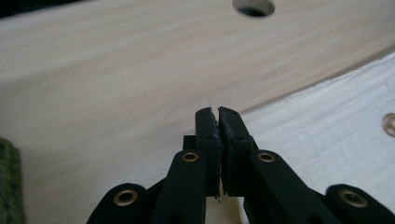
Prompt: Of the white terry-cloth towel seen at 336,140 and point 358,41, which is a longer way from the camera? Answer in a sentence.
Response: It's point 358,41.

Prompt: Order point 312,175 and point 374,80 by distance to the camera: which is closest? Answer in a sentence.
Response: Point 312,175 is closer.

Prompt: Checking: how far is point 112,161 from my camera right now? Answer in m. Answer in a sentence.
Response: It's roughly 0.135 metres from the lens.

